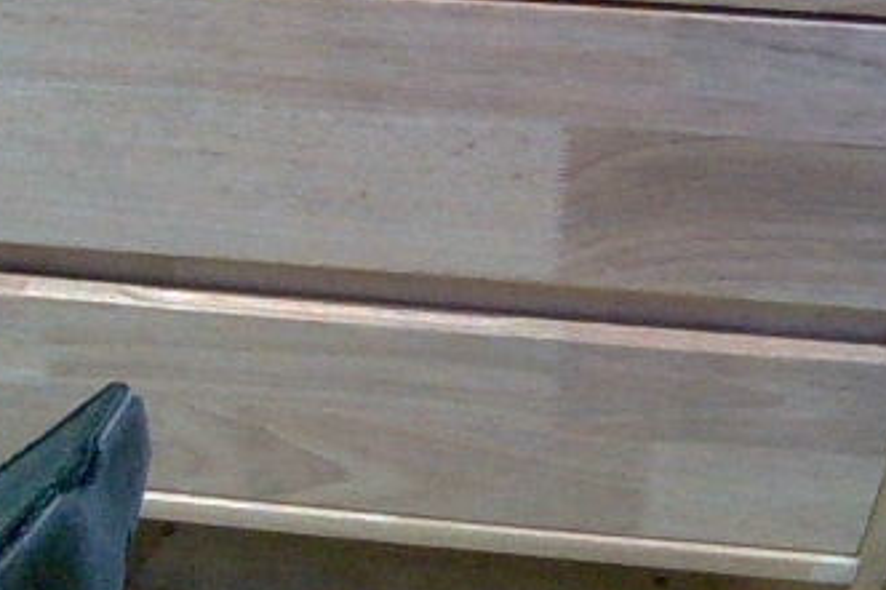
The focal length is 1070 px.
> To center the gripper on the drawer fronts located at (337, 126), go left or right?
Left, as far as I can tell.
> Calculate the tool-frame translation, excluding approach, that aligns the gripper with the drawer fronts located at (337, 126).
Move the gripper 2.5 in left and 4.8 in down.
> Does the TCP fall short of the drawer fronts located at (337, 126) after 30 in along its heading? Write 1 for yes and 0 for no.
0
